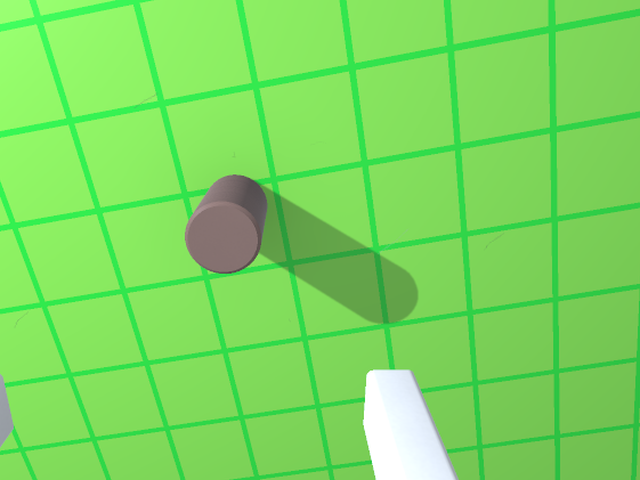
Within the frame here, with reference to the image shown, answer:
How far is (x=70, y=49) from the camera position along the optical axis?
0.670ft

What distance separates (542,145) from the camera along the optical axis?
0.227 metres

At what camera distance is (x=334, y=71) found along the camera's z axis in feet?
0.698

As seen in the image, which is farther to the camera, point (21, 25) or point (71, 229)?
point (71, 229)

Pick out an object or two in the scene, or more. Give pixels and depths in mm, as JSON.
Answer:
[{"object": "cylinder", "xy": [227, 225], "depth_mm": 181}]

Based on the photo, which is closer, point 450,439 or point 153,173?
point 153,173

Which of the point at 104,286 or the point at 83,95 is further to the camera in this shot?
the point at 104,286

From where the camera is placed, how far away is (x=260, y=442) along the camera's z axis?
0.271 meters

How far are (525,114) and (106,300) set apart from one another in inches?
8.03

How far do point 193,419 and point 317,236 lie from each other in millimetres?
118

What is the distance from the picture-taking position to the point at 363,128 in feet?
0.724

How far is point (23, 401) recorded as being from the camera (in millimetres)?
256

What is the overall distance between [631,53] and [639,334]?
0.430 ft

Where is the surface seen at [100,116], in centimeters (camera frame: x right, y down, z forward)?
(-9.2, -5.2, 21.3)

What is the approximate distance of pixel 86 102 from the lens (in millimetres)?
211

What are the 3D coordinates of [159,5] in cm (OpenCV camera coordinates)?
(-6.3, -9.2, 20.1)

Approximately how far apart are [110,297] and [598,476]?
0.890ft

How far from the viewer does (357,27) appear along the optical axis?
20.8 cm
